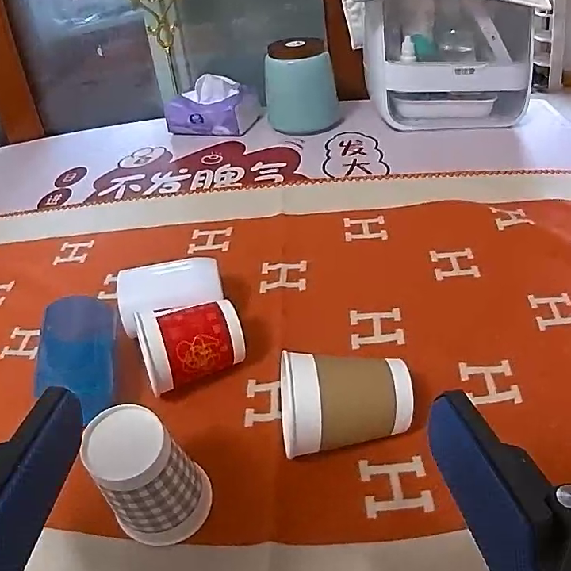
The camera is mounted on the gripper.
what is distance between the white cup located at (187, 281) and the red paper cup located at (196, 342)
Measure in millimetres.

Roughly 75 millimetres.

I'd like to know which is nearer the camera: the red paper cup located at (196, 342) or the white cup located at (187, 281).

The red paper cup.

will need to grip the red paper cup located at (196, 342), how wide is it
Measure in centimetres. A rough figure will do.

Roughly 8 centimetres.

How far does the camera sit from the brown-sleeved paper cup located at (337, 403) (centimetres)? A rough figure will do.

Roughly 30 centimetres.

